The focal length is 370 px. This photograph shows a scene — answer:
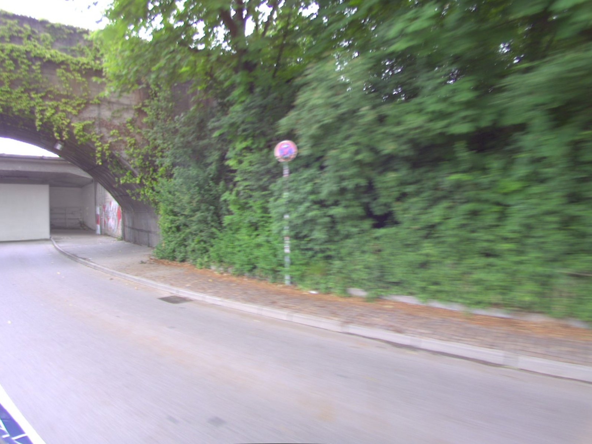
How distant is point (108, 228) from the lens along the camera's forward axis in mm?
26744

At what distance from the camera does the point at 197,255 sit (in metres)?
11.3

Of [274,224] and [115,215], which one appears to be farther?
[115,215]

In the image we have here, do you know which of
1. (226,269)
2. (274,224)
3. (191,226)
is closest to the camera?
(274,224)

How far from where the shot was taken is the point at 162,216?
14660 mm

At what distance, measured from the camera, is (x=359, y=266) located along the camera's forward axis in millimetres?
6565

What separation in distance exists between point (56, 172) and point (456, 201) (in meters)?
29.8

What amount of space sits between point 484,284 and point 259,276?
4.72m

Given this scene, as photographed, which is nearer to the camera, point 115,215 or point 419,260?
point 419,260

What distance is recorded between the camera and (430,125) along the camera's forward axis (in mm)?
5307

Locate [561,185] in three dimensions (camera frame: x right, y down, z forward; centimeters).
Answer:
(335, -44, 480)

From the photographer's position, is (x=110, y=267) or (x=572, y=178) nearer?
(x=572, y=178)

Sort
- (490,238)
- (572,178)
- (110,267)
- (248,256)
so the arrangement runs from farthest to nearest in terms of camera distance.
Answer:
1. (110,267)
2. (248,256)
3. (490,238)
4. (572,178)

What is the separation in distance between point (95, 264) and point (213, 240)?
5217mm

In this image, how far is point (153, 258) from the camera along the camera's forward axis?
13.1m

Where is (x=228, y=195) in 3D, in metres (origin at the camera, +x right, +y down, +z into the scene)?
(-1.81, -0.68, 9.84)

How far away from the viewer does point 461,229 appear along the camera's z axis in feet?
18.3

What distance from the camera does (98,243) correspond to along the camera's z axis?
879 inches

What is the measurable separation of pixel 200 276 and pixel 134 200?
9.91 m

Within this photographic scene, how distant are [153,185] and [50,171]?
58.4ft

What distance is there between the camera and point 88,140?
13.4 m

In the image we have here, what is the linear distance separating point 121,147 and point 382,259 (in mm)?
11547

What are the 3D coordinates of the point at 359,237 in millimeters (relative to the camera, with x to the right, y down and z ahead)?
(1149, 279, 6738)
